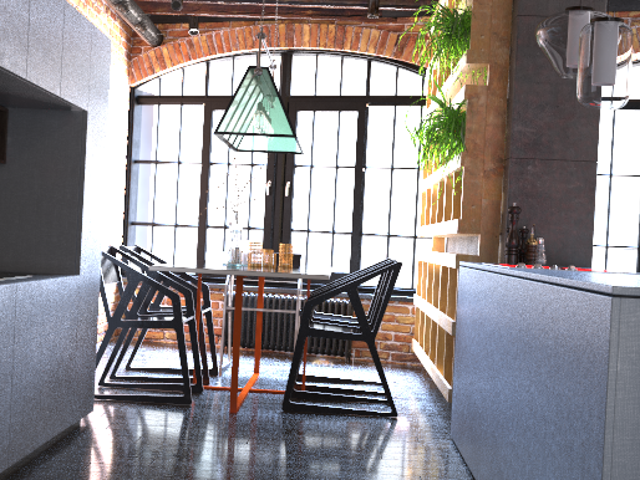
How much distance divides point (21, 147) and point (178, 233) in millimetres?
40831

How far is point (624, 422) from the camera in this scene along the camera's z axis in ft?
7.57

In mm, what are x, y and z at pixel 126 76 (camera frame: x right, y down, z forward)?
(-1603, -1354, 9081)

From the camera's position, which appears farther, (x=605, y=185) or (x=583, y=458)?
(x=605, y=185)

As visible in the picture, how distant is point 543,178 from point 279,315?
11.9ft

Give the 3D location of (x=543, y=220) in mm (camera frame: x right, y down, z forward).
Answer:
(1049, -90, 5255)

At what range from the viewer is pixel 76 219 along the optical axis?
4.79m

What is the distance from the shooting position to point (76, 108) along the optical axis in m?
4.71

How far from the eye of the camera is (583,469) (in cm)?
248

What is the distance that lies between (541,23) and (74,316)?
237 centimetres

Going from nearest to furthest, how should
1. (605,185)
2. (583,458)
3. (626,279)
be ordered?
(583,458) < (626,279) < (605,185)

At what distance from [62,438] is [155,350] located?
377 centimetres

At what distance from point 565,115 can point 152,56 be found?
4701 millimetres

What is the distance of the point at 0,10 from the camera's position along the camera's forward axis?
3521mm

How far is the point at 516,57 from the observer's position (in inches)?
207

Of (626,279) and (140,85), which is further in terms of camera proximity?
(140,85)

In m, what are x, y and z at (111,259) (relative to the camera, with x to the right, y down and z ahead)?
(-1.11, 0.10, 5.81)

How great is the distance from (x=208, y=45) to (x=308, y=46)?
856 millimetres

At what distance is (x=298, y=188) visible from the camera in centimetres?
4591

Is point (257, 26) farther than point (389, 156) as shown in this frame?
No

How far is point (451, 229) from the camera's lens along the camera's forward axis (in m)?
5.70

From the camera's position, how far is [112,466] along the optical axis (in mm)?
4174

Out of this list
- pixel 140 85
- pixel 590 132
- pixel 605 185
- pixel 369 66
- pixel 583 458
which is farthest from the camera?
pixel 605 185
